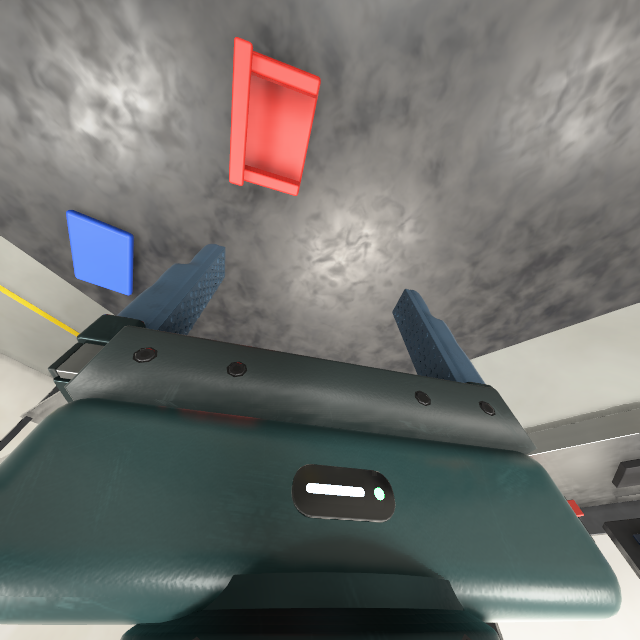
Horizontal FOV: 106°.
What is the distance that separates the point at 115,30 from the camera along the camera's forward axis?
10.23 inches

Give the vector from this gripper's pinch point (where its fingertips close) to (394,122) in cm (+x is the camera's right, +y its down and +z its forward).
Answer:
(9.8, -23.2, 15.9)

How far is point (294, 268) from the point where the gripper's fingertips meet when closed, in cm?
29.7

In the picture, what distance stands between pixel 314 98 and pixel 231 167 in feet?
0.425

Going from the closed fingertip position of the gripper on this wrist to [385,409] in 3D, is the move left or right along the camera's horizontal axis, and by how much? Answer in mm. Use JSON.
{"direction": "right", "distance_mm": 19}

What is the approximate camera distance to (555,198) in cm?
36.7

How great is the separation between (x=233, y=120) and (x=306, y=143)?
9.2 cm

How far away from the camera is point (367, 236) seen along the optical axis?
1.315 ft

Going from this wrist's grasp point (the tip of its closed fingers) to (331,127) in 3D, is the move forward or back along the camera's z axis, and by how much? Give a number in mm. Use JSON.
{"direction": "forward", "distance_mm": 161}

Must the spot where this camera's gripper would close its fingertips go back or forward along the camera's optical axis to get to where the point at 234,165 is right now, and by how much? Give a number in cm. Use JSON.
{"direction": "forward", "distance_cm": 14.6}

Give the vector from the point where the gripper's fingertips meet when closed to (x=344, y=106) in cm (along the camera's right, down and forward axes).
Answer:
(3.3, -24.3, 14.9)

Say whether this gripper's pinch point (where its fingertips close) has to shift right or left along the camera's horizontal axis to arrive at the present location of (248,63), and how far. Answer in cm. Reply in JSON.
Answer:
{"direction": "left", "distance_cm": 7.0}

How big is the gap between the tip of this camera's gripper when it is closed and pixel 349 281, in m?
0.312

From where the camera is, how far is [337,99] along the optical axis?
0.296 meters

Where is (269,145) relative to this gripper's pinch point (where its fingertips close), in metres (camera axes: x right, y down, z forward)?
(-0.065, -0.207, 0.166)

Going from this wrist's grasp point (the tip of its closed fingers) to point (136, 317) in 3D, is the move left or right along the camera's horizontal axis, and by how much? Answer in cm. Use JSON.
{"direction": "left", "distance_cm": 5.9}

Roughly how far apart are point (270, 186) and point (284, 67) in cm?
11.3

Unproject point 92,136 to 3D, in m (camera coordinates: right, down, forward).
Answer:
(-0.300, -0.242, 0.316)

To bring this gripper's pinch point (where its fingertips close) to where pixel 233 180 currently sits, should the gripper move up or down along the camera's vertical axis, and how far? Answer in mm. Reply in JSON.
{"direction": "up", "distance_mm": 155}

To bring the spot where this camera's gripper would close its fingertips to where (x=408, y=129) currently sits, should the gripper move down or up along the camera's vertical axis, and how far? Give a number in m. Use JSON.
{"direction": "up", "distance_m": 0.226}
